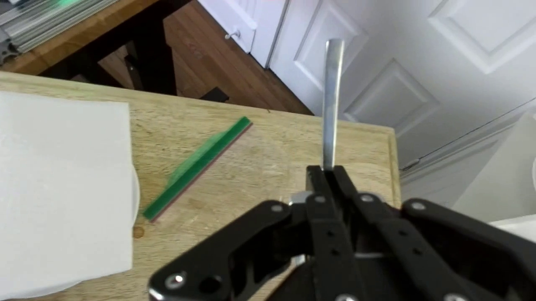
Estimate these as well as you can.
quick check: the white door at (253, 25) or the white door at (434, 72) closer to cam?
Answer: white door at (434, 72)
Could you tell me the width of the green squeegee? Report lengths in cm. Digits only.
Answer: 2.4
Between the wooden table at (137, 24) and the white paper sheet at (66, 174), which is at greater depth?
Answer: wooden table
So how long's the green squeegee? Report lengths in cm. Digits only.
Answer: 16.6
